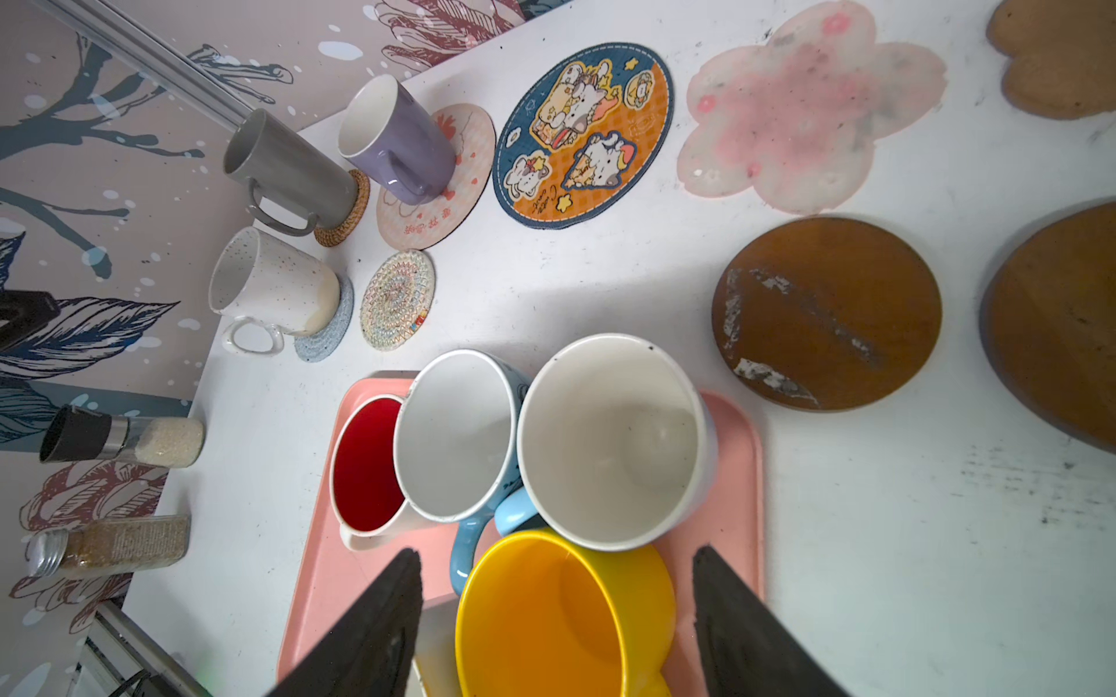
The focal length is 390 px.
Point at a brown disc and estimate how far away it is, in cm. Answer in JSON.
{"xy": [827, 313], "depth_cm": 22.1}
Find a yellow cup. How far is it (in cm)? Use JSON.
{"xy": [562, 615], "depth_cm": 24.0}
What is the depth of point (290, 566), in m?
0.390
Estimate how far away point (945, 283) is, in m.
0.208
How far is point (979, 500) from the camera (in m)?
0.182
